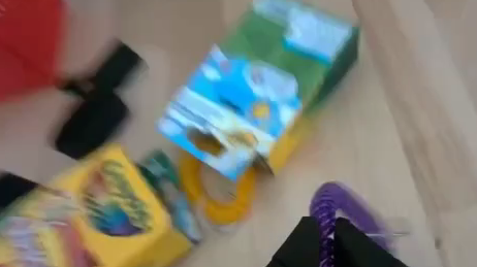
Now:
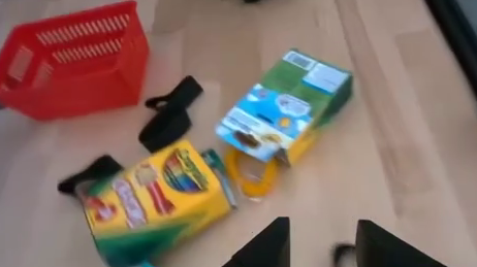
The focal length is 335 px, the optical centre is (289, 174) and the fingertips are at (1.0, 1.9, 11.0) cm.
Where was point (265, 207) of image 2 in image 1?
[241, 236]
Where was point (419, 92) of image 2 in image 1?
[454, 47]
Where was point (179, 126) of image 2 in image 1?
[107, 120]
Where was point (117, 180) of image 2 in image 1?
[14, 219]
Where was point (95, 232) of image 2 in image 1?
out of view
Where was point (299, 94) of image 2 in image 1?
[280, 62]
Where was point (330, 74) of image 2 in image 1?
[325, 33]
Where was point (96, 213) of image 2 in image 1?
out of view
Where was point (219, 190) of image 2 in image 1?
[168, 226]
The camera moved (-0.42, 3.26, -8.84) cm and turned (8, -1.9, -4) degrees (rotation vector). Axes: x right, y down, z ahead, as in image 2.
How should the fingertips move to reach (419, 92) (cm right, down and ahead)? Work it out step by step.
Match in image 1: (454, 47)
Lens distortion: small
With the camera's turn undone = (454, 47) rotated by (-8, 1.9, 4) degrees = (468, 108)
Shift in x = 468 - 419 = 49 px
Pixels from centre = 468 - 289 = 179 px
Depth = (focal length * move right - pixels from centre * move ahead) / shift = (335 * (-0.42) - 179 * (-8.84)) / 49 = (-140.7 - (-1582.36)) / 49 = 1441.66 / 49 = 29.4 cm
Right of the camera = (x - centre x) * depth / focal length = (419 - 289) * 29.4 / 335 = 11.4 cm
Down from the camera = (y - centre y) * depth / focal length = (92 - 174) * 29.4 / 335 = -7.2 cm
Offset = (right, down, depth) - fingertips = (11.4, -7.2, 29.4) - (1.0, 1.9, 11.0) = (10.4, -9.1, 18.4) cm
Between the fingers? no
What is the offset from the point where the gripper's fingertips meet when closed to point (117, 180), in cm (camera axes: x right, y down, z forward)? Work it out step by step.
Match in image 1: (14, 219)
Lens distortion: small
With the camera's turn undone = (14, 219) rotated by (-8, 1.9, 4) degrees = (22, 247)
Shift in x = 22 - 117 = -95 px
Pixels from centre = 22 - 289 = -267 px
Depth = (focal length * move right - pixels from centre * move ahead) / shift = (335 * (-0.42) - (-267) * (-8.84)) / (-95) = (-140.7 - 2360.28) / (-95) = -2500.98 / (-95) = 26.3 cm
Right of the camera = (x - centre x) * depth / focal length = (117 - 289) * 26.3 / 335 = -13.5 cm
Down from the camera = (y - centre y) * depth / focal length = (180 - 174) * 26.3 / 335 = 0.5 cm
Offset = (right, down, depth) - fingertips = (-13.5, 0.5, 26.3) - (1.0, 1.9, 11.0) = (-14.5, -1.4, 15.3) cm
Between the fingers? no
